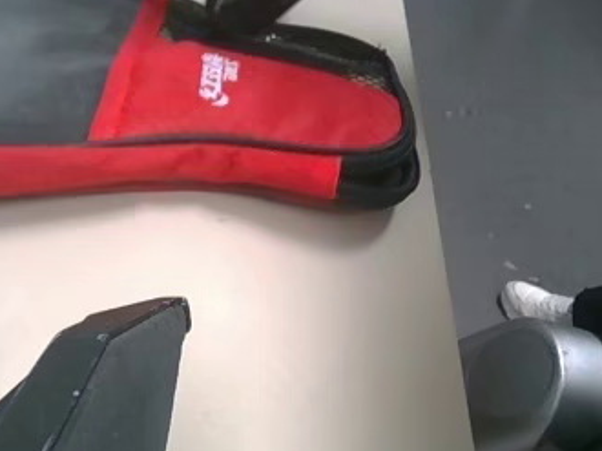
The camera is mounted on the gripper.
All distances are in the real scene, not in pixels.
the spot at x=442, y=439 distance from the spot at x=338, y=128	5.2 inches
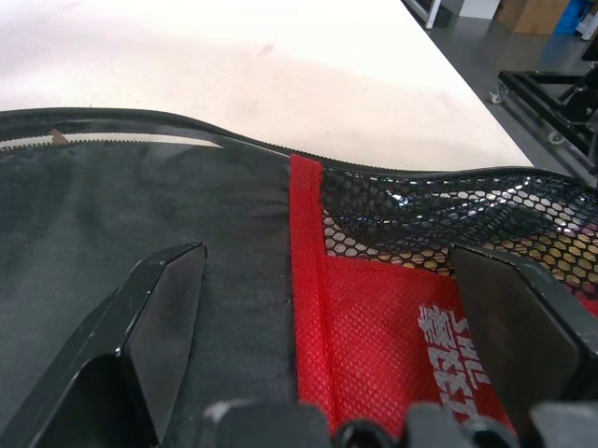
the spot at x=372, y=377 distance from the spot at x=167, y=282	2.1 inches
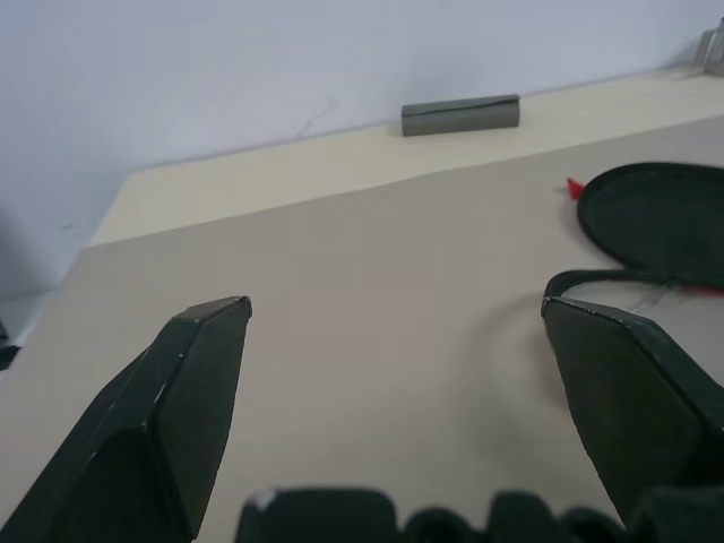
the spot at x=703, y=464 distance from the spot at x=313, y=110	27.2 inches
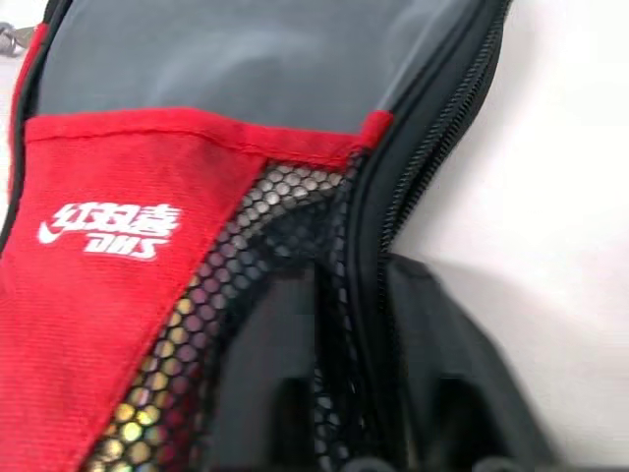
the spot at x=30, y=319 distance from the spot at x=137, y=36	4.1 inches
